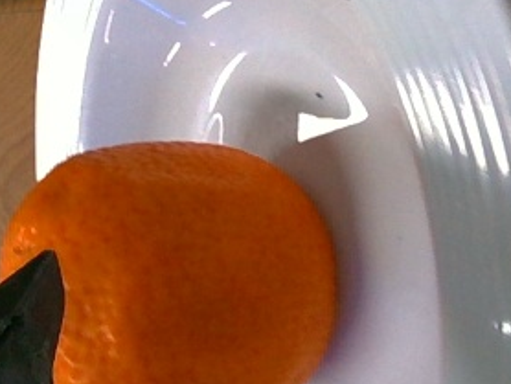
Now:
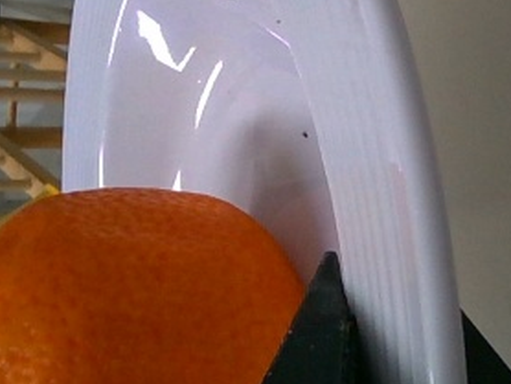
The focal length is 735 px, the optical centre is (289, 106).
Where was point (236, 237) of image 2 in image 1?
moved
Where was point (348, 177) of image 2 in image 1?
moved
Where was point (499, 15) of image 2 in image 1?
out of view
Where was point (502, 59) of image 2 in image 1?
out of view
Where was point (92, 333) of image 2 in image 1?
moved
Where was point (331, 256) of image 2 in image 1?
on the gripper
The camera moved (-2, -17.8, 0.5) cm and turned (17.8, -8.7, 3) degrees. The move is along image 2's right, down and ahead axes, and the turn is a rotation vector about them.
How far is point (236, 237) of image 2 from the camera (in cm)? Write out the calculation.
Same point in image 1: it moved, so can't triangulate
Depth ≈ 13.9 cm
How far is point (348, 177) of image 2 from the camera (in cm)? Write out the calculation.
Same point in image 1: it moved, so can't triangulate
Depth ≈ 8.0 cm
